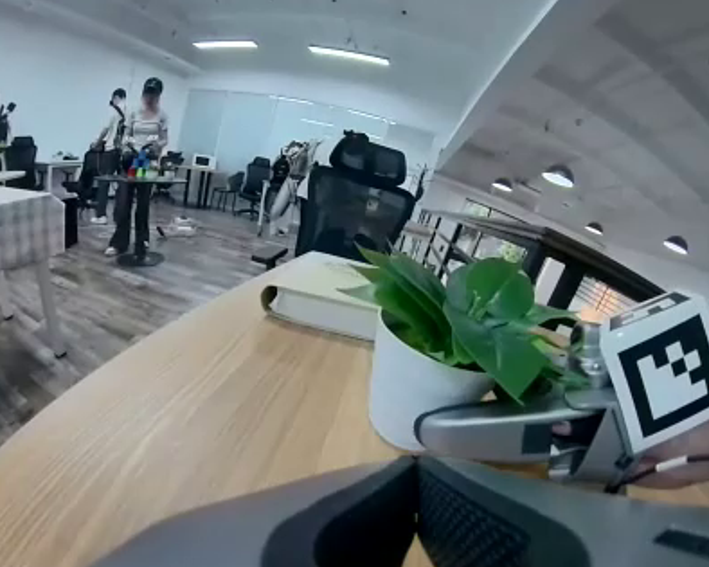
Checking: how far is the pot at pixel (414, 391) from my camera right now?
Close to 0.16 m.

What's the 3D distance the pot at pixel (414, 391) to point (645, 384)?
Somewhere around 0.13 m.

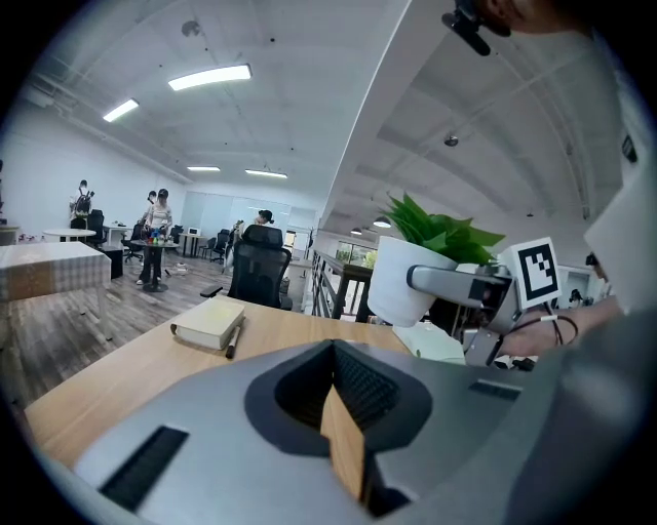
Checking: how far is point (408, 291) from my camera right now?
Close to 0.15 m.

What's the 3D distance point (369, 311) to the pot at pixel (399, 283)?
Somewhere around 0.71 m.

